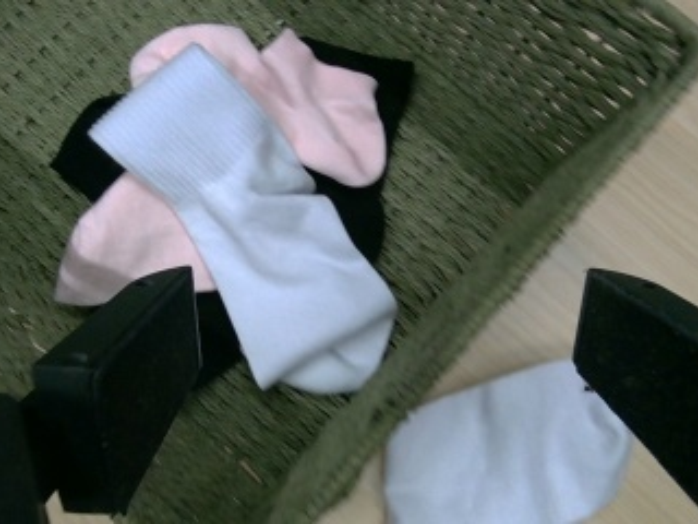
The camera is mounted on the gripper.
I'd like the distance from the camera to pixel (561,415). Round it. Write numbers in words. Twenty-seven centimetres.
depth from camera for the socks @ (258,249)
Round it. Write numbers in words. Twenty-five centimetres.
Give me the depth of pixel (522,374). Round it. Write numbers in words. Twenty-seven centimetres.
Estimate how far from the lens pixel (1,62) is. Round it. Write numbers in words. Twenty-nine centimetres.
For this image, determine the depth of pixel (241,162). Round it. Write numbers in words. Twenty-four centimetres.
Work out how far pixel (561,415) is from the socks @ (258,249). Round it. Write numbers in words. Nineteen centimetres.
